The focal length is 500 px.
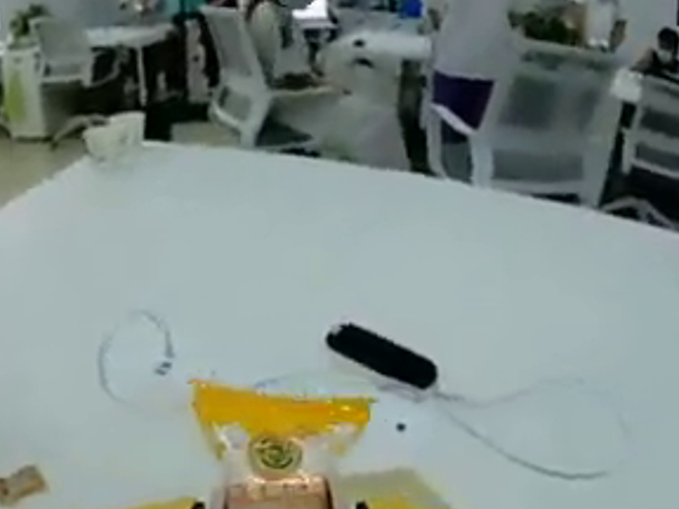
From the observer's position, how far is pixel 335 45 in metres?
2.460

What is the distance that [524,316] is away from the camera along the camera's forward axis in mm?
581

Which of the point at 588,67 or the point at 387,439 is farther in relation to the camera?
the point at 588,67

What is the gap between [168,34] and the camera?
3.548 metres

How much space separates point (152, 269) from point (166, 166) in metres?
0.376

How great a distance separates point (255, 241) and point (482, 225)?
362 millimetres

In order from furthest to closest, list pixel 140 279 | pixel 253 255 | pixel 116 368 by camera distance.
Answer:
1. pixel 253 255
2. pixel 140 279
3. pixel 116 368

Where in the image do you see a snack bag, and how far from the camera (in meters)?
(269, 422), 0.140 meters

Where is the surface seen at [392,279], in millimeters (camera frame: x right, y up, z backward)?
(67, -31, -632)

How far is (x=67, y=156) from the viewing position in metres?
3.063

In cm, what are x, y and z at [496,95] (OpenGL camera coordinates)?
(48.3, 48.0, -141.8)

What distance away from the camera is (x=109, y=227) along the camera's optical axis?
69.6 cm

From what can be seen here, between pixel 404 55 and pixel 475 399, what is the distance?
2350 mm

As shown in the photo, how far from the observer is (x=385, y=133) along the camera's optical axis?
98.53 inches

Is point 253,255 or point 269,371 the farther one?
point 253,255

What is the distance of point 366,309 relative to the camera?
572mm

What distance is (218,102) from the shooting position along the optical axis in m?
2.134

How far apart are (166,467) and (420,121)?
2623mm
